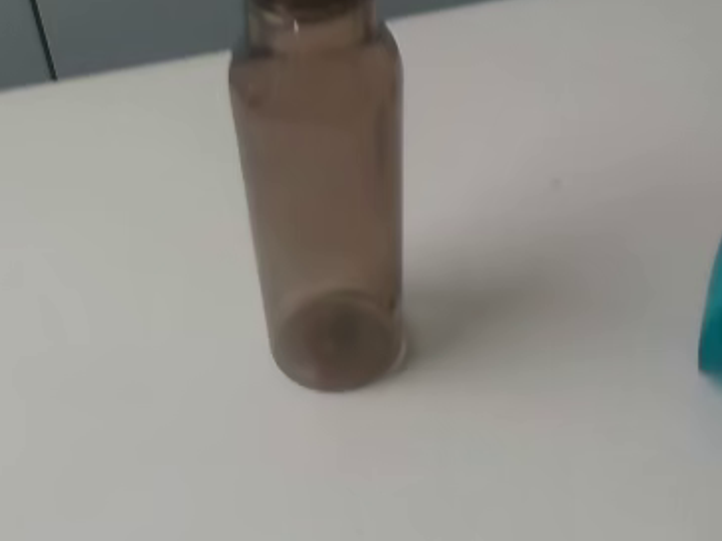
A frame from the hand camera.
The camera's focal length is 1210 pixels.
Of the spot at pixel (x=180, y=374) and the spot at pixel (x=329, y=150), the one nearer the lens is the spot at pixel (x=329, y=150).
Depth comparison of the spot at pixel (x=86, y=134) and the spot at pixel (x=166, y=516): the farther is the spot at pixel (x=86, y=134).
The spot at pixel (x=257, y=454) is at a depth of 20.2 in.
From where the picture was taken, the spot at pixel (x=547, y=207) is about 24.4 in away.
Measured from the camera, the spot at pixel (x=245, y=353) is 21.9 in away.
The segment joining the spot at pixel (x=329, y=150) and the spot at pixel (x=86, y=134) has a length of 11.5 in.
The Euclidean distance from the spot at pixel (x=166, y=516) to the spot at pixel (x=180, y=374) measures 3.1 in.
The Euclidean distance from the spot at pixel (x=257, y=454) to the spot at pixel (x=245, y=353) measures 2.4 in.
